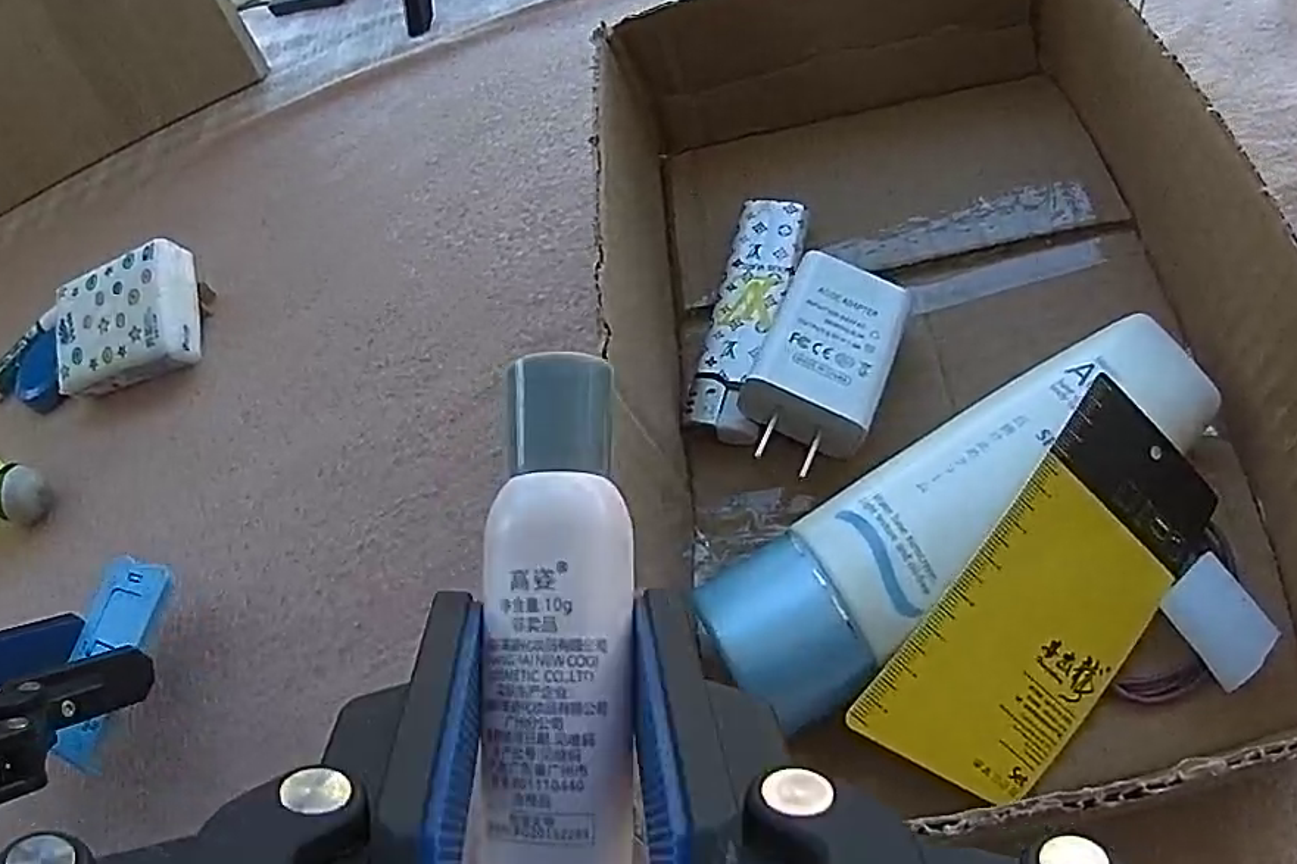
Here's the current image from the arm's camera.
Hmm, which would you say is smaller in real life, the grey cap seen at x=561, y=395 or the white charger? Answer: The grey cap
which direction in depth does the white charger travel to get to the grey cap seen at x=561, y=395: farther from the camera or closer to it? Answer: Closer
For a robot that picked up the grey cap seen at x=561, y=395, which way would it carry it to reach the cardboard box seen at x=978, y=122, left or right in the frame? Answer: Right
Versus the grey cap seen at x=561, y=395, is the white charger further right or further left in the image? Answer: Right
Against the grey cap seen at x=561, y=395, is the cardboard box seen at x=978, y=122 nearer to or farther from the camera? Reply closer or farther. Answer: Farther
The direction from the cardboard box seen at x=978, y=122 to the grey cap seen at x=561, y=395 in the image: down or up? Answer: Down
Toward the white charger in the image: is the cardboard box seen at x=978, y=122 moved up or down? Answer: Down
